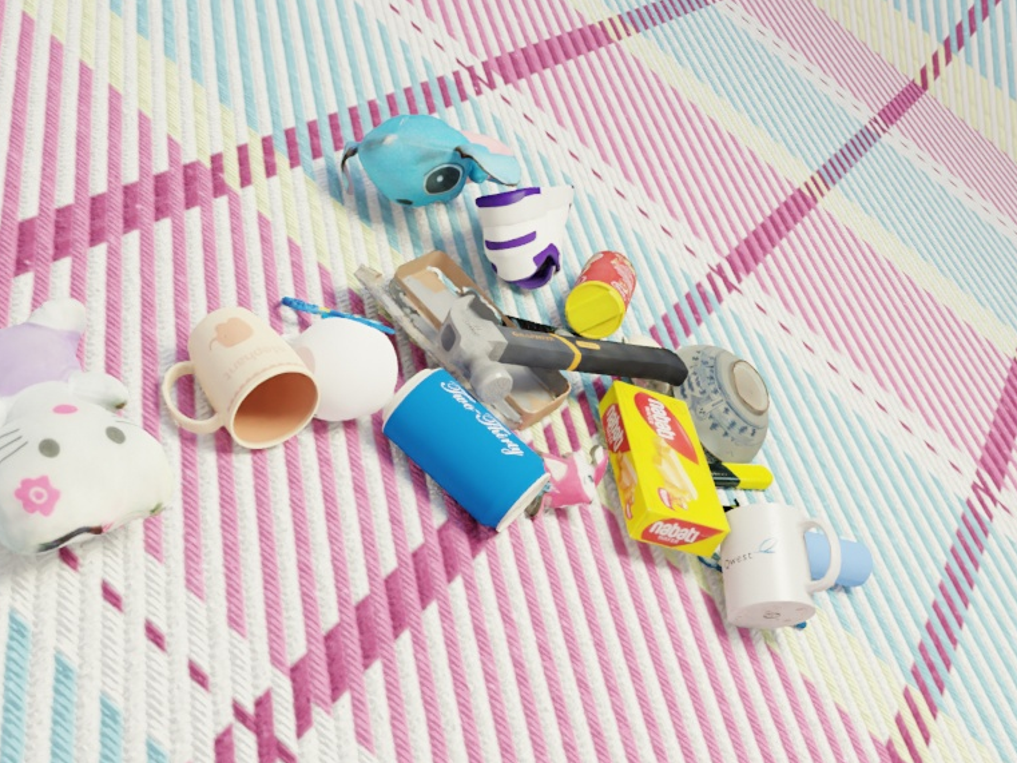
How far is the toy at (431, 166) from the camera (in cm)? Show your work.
Opposite edges: (341, 162), (519, 162)
Actual size ≈ 19.4 cm
Size in pixels = 519 - 341 = 178 px
Focal length ≈ 1230 px
Distance from the camera = focal length × actual size / size in pixels = 1230 × 19.4 / 178 = 134.1 cm
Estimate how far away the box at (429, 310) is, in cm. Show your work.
Opposite edges: (363, 264), (526, 427)
Actual size ≈ 22.9 cm
Size in pixels = √((526 - 363)² + (427 - 264)²) = 231 px
Distance from the camera = focal length × actual size / size in pixels = 1230 × 22.9 / 231 = 121.9 cm
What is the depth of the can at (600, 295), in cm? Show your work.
Opposite edges: (624, 255), (579, 335)
Actual size ≈ 10.5 cm
Size in pixels = √((624 - 579)² + (335 - 255)²) = 92 px
Distance from the camera = focal length × actual size / size in pixels = 1230 × 10.5 / 92 = 140.4 cm
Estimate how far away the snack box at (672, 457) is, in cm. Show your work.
Opposite edges: (629, 383), (685, 552)
Actual size ≈ 17.8 cm
Size in pixels = √((685 - 629)² + (552 - 383)²) = 178 px
Distance from the camera = focal length × actual size / size in pixels = 1230 × 17.8 / 178 = 123.0 cm
